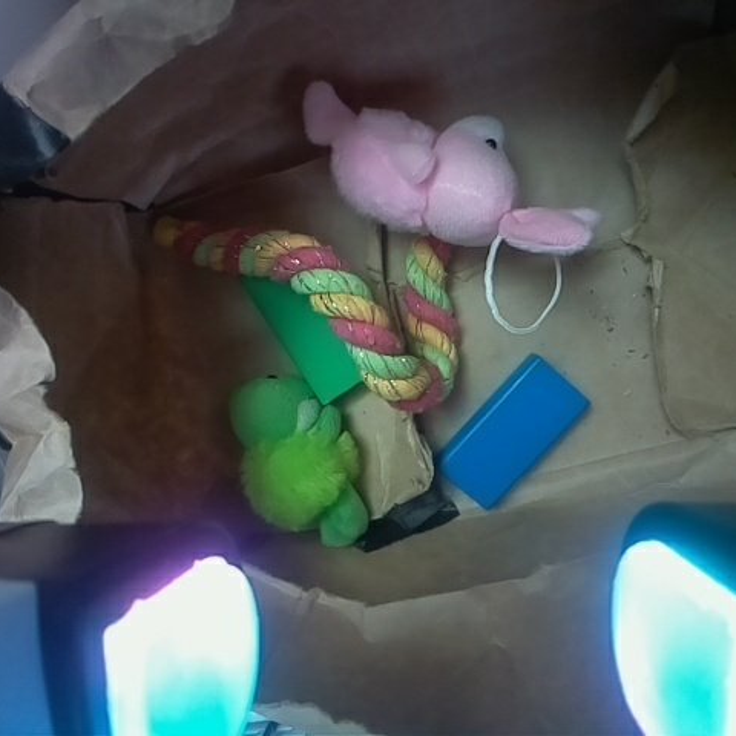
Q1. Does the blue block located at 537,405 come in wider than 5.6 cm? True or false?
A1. false

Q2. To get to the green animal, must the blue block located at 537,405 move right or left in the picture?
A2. left

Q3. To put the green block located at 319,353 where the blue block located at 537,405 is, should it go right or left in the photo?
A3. right

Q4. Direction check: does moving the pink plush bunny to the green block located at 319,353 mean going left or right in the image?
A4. left

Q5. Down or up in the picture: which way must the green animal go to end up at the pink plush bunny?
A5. up

